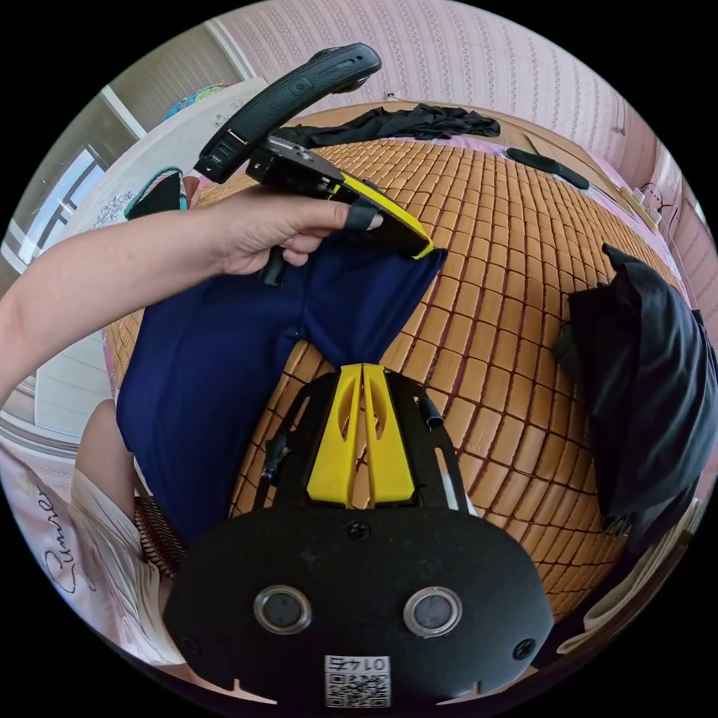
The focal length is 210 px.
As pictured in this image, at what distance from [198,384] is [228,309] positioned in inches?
4.00

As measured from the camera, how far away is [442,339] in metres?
0.170

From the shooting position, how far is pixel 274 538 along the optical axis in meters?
0.041

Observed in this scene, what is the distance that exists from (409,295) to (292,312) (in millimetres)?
119

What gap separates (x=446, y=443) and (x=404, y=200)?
0.996 feet

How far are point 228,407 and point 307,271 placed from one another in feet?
0.563

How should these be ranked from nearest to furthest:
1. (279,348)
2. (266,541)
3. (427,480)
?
(266,541) → (427,480) → (279,348)

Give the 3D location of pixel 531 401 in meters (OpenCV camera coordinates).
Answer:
(0.143, 0.029, 0.136)

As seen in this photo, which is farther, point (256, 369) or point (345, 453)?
point (256, 369)

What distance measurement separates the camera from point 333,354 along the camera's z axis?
7.20 inches

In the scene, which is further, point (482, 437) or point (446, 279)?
point (446, 279)

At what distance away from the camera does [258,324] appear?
8.50 inches

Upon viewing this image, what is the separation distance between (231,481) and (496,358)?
0.273m

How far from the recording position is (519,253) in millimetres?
175

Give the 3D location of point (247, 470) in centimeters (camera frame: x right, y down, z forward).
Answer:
(-10.6, 10.0, 17.3)

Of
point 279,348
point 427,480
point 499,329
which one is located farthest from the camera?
point 279,348

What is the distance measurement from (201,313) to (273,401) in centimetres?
19.3

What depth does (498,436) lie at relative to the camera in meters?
0.136

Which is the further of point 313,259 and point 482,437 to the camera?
point 313,259

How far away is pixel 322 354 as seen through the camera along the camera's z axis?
189 mm

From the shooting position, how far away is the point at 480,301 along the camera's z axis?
0.561 ft

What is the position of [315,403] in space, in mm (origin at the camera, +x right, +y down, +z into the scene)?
(-18, 16, 89)

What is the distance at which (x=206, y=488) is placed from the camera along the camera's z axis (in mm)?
176
